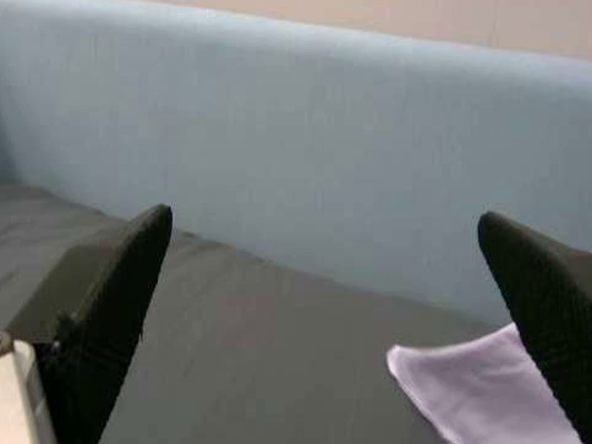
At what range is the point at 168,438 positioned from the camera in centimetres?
42.9

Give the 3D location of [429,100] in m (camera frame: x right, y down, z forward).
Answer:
(0.241, -0.164, 0.715)

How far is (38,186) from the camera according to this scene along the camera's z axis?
100.6 centimetres

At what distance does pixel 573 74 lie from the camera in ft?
2.123

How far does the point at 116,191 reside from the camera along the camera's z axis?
0.937 metres

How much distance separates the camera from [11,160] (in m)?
1.010

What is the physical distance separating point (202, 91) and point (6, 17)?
500 mm

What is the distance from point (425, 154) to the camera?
738 mm

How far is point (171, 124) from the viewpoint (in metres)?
0.848

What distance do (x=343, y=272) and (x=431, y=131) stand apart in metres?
0.273

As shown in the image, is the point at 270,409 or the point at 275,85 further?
the point at 275,85

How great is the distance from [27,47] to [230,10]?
483 millimetres

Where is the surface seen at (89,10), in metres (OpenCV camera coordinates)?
(-0.439, -0.338, 0.833)

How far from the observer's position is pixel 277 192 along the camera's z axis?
2.723 feet

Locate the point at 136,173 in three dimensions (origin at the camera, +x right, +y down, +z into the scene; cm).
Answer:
(-36.8, -8.5, 90.7)

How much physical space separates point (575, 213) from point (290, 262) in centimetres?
53.1

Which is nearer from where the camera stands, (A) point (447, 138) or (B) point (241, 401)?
(B) point (241, 401)

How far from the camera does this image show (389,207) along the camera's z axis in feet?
2.551

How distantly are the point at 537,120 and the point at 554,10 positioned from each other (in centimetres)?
15.0

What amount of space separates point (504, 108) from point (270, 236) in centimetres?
48.1

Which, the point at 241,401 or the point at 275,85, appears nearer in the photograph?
the point at 241,401
